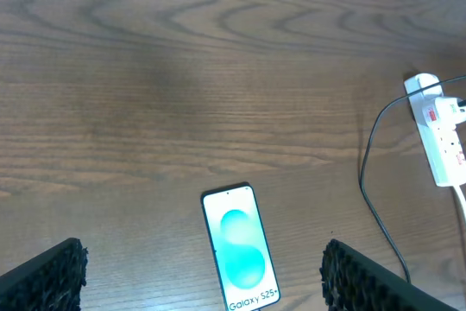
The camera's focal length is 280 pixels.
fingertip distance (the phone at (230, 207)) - 0.287 meters
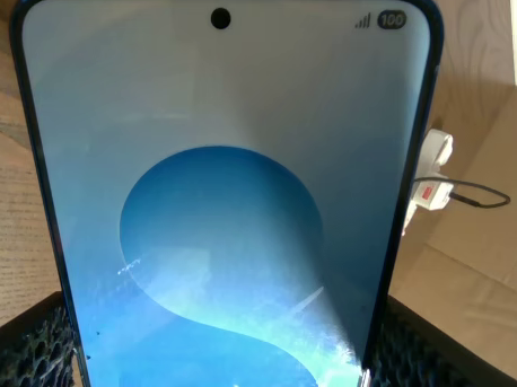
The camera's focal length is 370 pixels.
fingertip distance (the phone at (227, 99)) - 0.057 meters
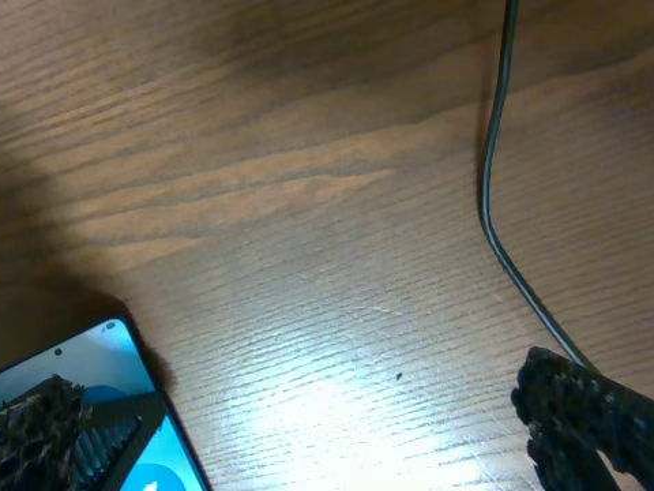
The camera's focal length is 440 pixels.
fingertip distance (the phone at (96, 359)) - 0.162 meters
